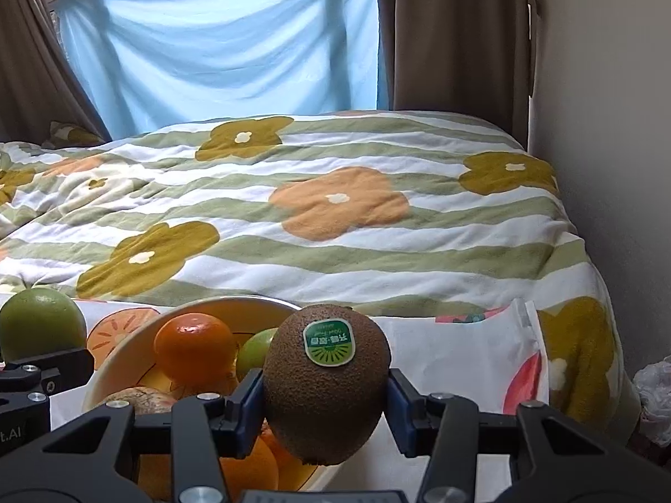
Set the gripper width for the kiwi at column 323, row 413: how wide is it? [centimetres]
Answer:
About 4 cm across.
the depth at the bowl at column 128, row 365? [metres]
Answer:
0.30 m from the camera.
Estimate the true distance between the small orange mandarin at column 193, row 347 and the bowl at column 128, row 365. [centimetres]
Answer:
Straight line: 7 cm.
